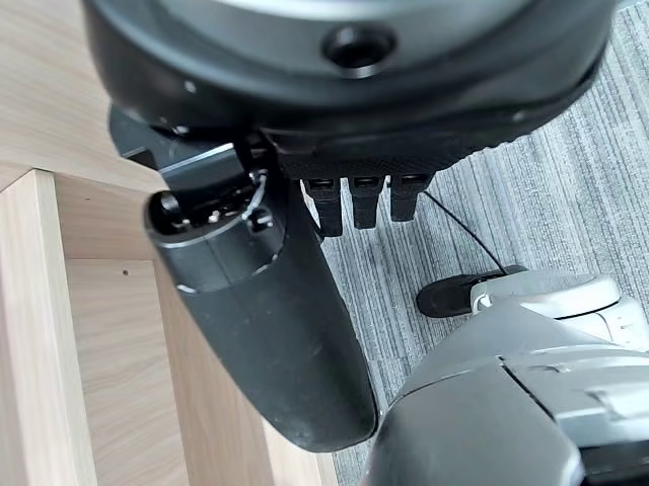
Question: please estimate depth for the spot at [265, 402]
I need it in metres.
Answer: ~0.081 m

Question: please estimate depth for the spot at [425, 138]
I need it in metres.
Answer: ~0.058 m

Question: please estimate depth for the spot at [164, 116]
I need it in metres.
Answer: ~0.053 m

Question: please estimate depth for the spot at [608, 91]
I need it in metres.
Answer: ~0.493 m

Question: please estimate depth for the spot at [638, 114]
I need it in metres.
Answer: ~0.478 m

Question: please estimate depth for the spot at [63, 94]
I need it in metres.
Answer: ~0.228 m

